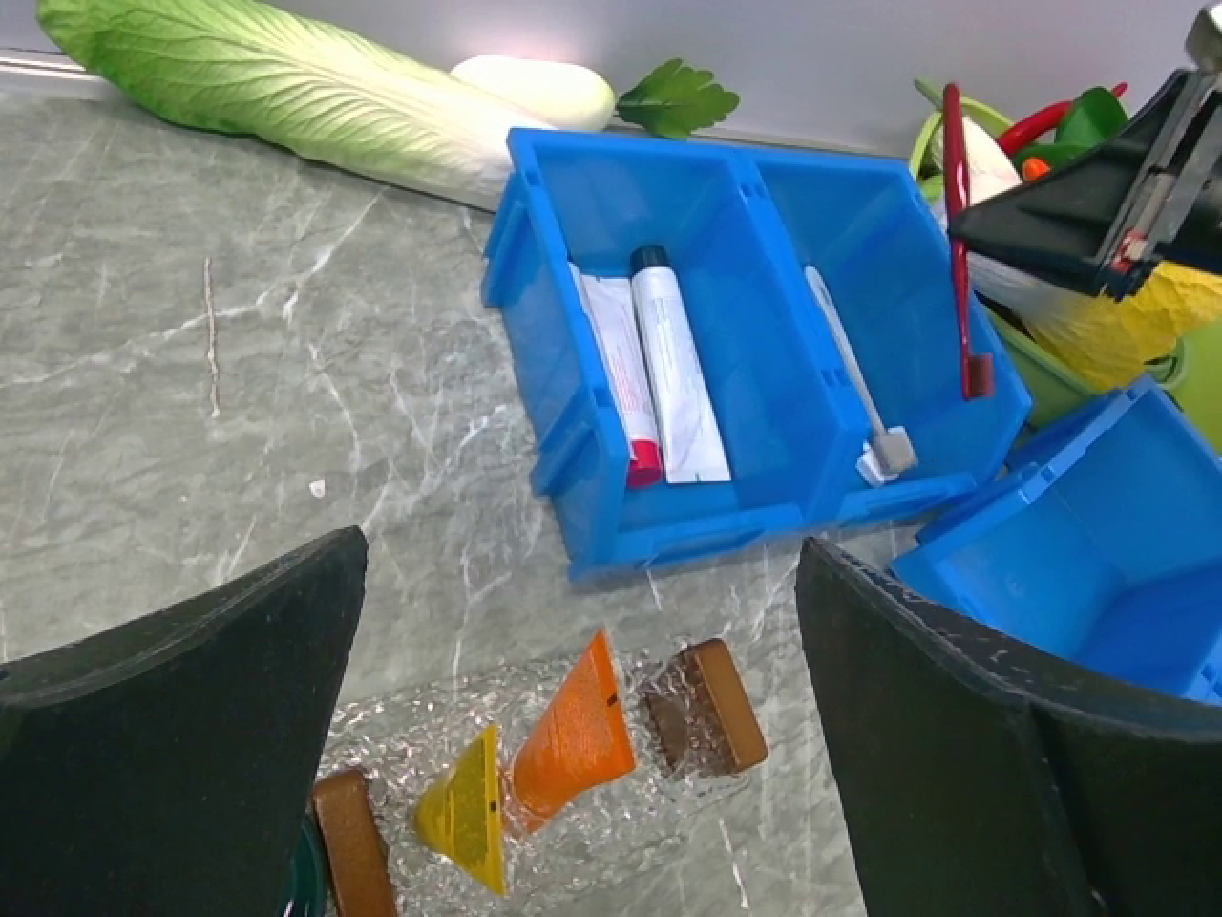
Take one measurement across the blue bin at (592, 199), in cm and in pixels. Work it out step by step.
Actual size ≈ 24.3 cm
Opposite edges: (714, 146), (793, 532)
Size in pixels = √((793 - 714)² + (532 - 146)²) = 394 px
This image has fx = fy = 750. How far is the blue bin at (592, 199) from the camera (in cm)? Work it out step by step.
Depth = focal length · actual size / size in pixels = 750 · 24.3 / 394 = 46.3 cm
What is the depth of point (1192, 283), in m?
0.502
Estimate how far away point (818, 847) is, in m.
0.418
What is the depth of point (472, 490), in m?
0.435
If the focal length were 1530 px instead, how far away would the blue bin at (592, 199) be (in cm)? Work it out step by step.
Depth = focal length · actual size / size in pixels = 1530 · 24.3 / 394 = 94.4 cm
